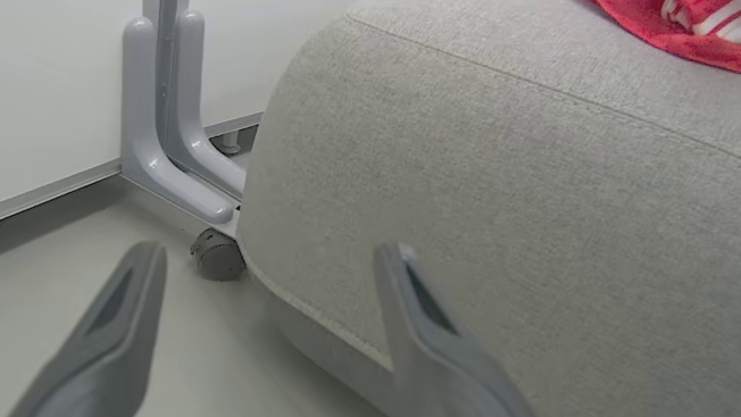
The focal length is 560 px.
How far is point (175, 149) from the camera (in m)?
0.711
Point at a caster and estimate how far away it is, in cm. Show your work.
Position in the image: (214, 249)
Endpoints: (204, 230), (229, 280)
Apparent size = √((229 − 204)² + (280 − 230)²) = 56 px
Physical size ≈ 6.4 cm
Depth = focal length × physical size ÷ apparent size = 560 × 6.4 ÷ 56 = 64.0 cm
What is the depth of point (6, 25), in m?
0.468
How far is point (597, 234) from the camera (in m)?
0.293
